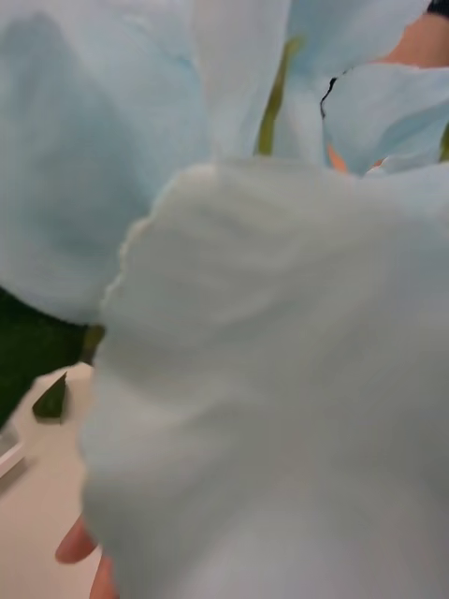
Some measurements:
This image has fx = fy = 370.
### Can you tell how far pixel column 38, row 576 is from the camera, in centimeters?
Around 44.4 centimeters

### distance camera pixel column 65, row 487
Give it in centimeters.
Around 53.8 centimeters

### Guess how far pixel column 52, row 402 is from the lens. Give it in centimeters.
Around 65.5 centimeters

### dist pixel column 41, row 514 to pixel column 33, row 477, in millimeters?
Around 68 millimeters

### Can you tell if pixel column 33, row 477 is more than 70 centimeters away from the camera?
No

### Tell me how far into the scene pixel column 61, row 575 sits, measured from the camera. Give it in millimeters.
Around 442 millimeters

